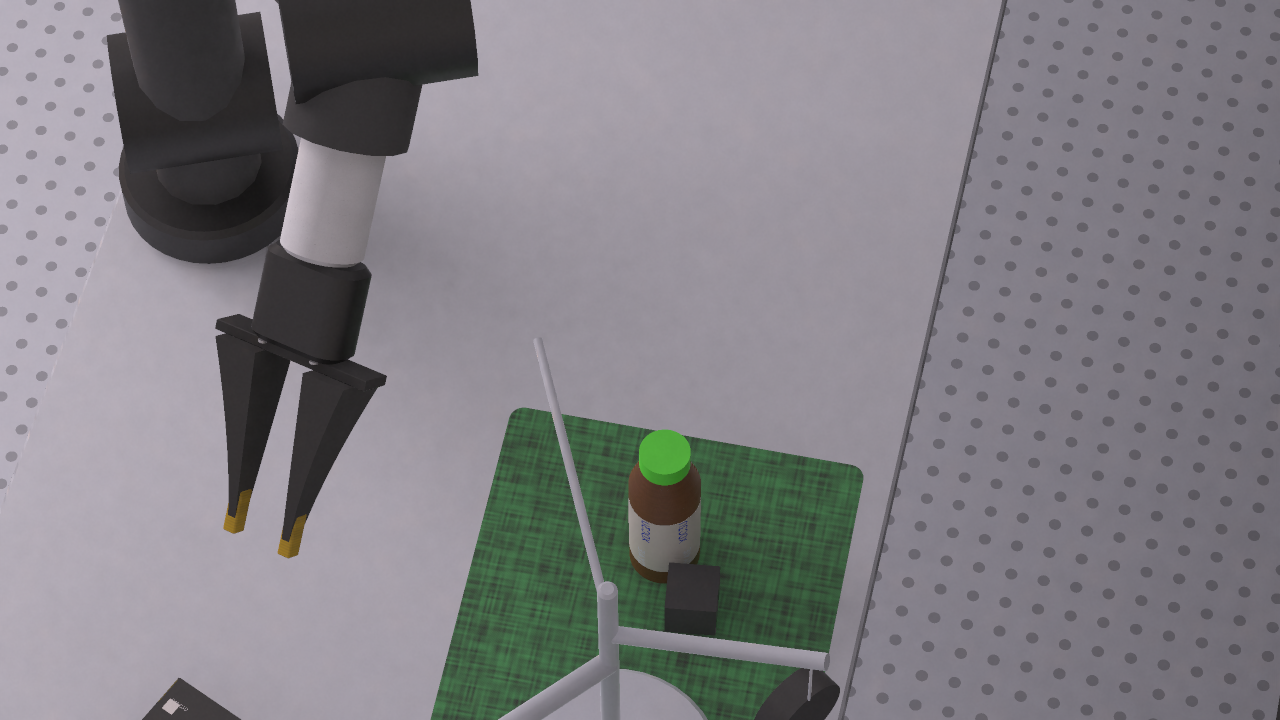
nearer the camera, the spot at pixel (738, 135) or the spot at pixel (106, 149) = the spot at pixel (738, 135)
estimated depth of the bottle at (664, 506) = 2.08m
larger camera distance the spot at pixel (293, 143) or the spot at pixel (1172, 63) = the spot at pixel (1172, 63)
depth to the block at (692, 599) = 2.12m
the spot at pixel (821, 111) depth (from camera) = 2.34m
